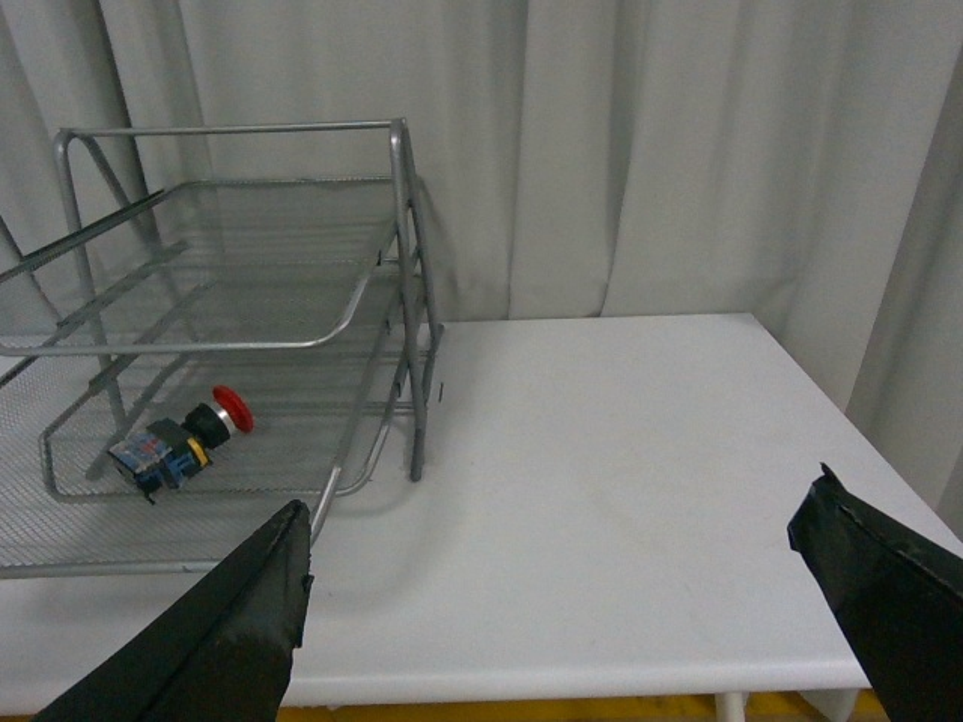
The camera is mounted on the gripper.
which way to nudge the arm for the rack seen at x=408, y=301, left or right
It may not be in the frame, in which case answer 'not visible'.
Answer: left
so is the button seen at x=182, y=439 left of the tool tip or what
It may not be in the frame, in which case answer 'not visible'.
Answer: yes
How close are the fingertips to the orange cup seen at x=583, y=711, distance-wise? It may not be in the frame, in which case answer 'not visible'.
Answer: not visible
